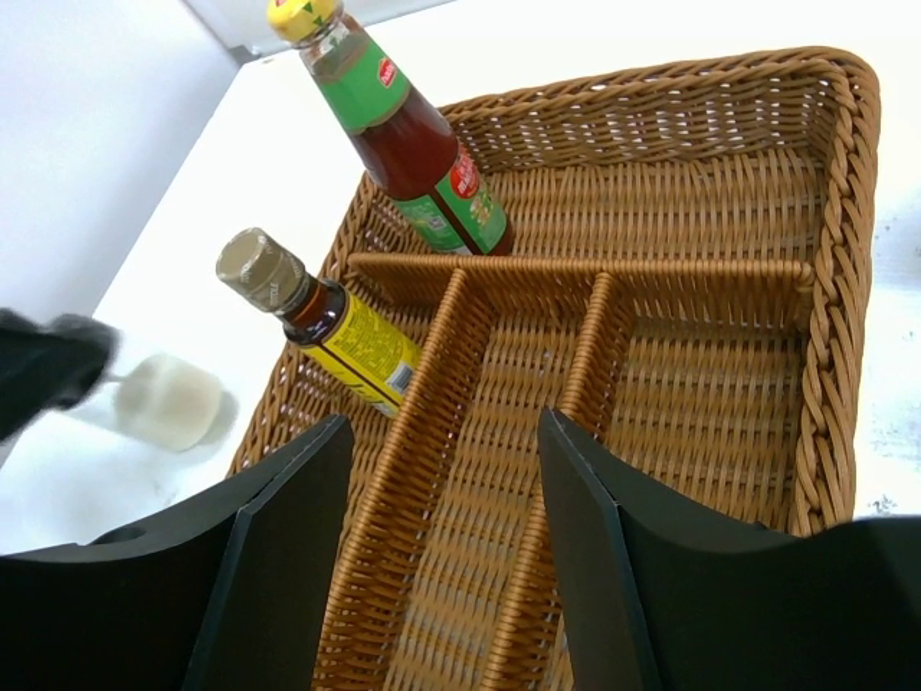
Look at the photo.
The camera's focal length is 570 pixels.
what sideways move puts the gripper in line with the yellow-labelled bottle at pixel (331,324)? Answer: It's 2 inches to the left.
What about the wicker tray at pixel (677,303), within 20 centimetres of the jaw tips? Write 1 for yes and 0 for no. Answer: 1
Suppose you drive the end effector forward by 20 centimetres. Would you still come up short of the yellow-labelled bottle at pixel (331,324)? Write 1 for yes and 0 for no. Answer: 0
